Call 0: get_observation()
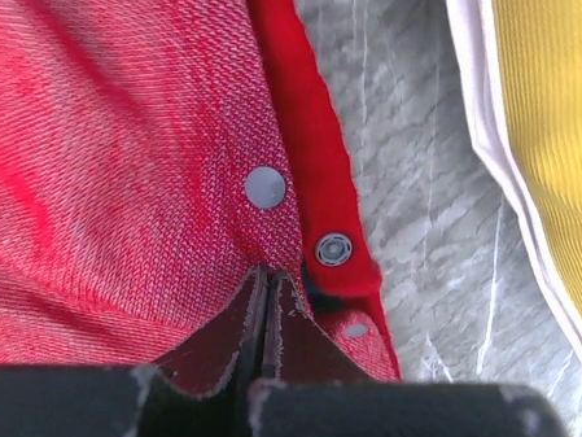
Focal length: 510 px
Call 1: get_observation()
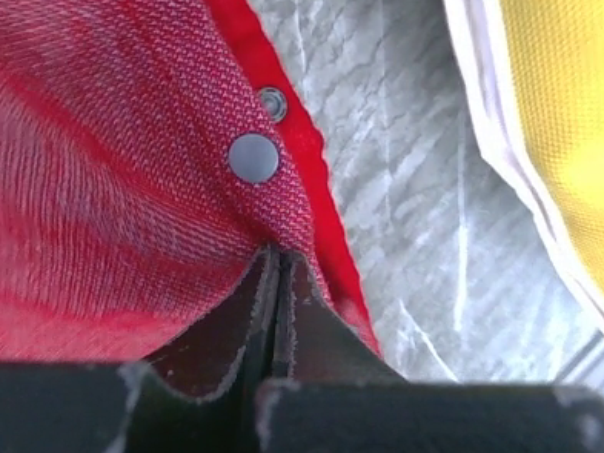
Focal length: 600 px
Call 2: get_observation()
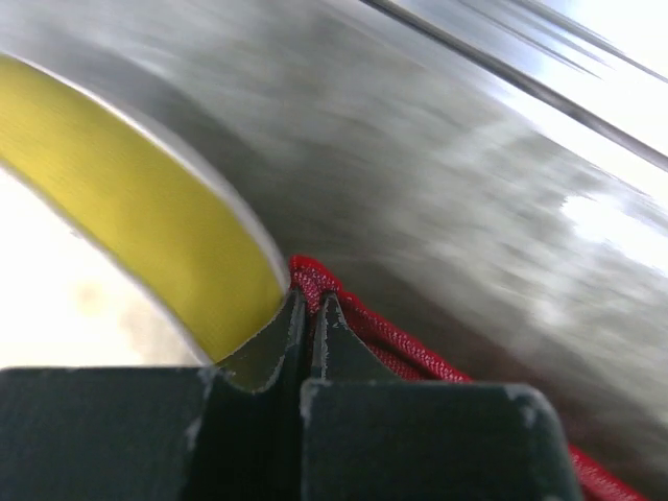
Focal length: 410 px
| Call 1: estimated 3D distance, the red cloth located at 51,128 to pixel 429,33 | 14.6 cm |
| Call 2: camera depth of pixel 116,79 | 20.4 cm |
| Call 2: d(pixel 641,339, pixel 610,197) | 6.2 cm |
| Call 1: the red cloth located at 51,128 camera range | 15.4 cm |
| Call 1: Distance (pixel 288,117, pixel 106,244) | 6.2 cm |
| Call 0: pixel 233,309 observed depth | 10.9 cm |
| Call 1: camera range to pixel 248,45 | 16.6 cm |
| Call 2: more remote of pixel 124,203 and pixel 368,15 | Pixel 368,15 |
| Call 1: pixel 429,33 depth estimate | 22.9 cm |
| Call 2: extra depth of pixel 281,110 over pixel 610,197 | 3.4 cm |
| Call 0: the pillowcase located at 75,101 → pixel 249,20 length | 6.0 cm |
